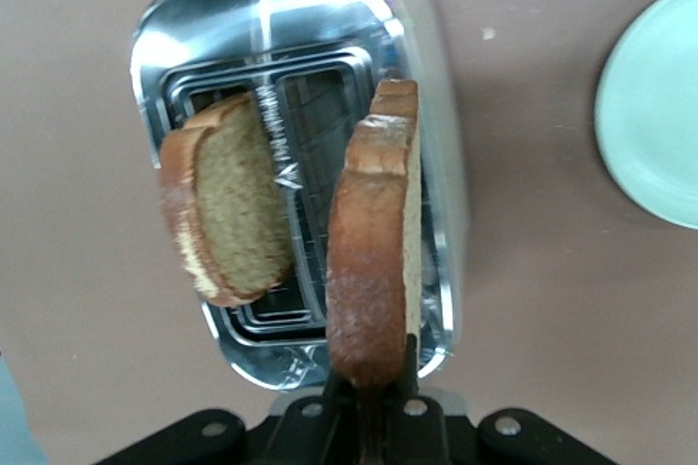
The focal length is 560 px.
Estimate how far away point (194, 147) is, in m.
0.264
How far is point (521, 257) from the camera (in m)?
0.487
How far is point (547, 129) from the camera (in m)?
0.451
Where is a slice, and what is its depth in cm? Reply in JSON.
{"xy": [224, 213], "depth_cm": 28.0}
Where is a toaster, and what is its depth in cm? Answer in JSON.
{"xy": [303, 32], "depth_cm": 26.7}
